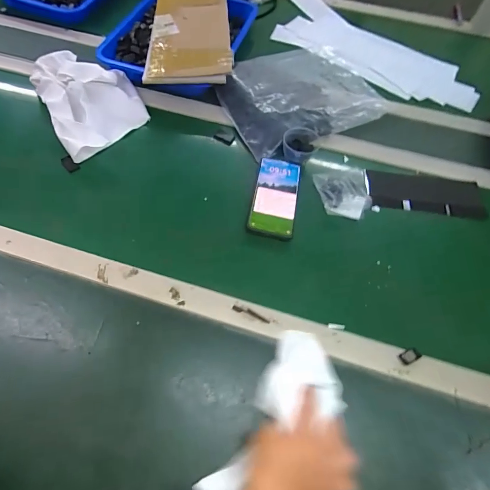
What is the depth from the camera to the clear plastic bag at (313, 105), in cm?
71.0
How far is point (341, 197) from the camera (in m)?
0.585
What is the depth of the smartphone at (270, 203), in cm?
58.0
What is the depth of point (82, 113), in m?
0.648
